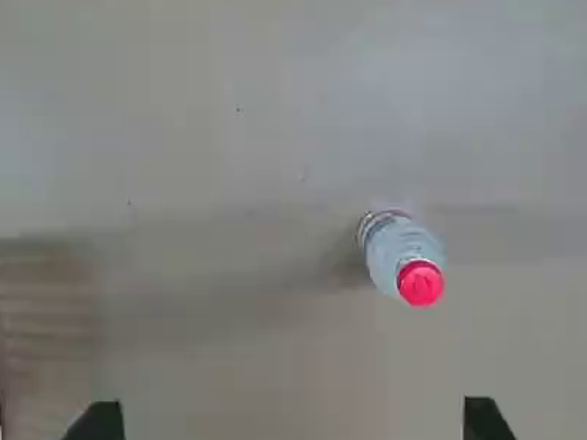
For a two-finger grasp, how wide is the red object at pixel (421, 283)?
3.3 centimetres
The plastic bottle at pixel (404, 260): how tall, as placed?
21.1 centimetres
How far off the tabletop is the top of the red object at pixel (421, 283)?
21.1 centimetres
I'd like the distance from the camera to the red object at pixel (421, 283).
40.6 centimetres
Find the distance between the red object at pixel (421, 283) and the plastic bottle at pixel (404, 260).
2.2 centimetres
